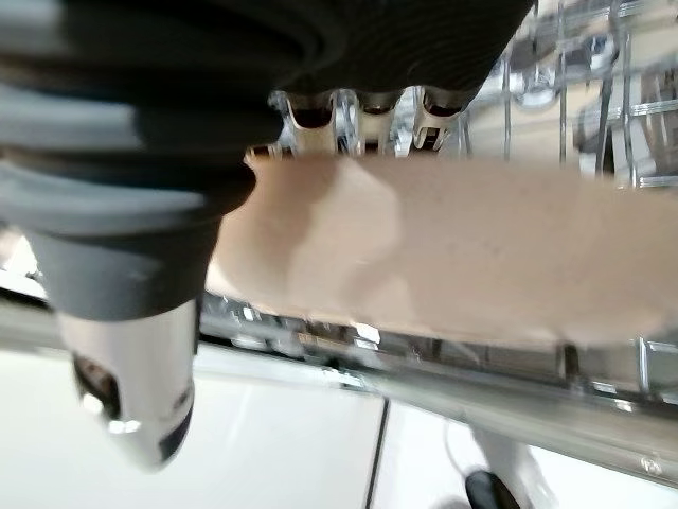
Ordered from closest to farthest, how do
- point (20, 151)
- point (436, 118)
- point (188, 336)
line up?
point (20, 151)
point (188, 336)
point (436, 118)

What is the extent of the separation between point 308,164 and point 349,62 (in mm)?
30

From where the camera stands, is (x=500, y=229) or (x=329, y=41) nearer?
(x=329, y=41)

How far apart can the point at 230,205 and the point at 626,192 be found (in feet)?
0.306

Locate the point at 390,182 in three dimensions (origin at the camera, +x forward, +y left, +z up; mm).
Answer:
(95, -19, 25)

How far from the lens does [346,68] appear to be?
0.072 meters

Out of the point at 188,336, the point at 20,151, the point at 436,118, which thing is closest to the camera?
the point at 20,151

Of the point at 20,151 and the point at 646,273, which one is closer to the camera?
the point at 20,151

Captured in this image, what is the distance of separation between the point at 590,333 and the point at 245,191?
0.099 metres

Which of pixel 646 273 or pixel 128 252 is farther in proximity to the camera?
pixel 646 273

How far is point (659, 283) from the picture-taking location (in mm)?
84

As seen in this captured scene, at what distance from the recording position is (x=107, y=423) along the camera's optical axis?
78 mm

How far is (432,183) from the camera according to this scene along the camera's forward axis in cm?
9.3

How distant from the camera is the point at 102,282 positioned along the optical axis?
6.0 centimetres

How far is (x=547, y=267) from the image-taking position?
0.090m

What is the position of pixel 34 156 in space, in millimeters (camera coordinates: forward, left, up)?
(49, 42, 17)

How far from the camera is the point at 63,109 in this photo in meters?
0.044

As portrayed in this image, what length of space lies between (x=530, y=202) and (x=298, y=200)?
0.202 feet

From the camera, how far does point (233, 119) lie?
56mm

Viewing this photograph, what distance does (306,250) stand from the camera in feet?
0.334

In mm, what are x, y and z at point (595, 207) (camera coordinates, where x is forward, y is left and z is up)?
(83, -68, 16)

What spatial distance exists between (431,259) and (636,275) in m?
0.050
